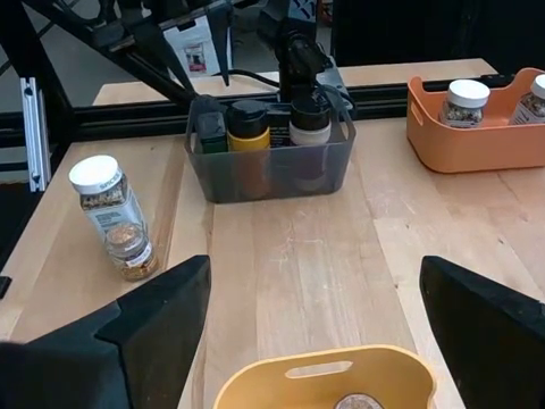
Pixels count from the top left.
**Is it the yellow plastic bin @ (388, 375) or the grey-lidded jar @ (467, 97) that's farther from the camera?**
grey-lidded jar

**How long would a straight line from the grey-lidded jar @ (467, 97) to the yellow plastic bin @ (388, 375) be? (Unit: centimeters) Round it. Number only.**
33

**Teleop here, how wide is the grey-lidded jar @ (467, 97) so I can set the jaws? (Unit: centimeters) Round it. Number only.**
4

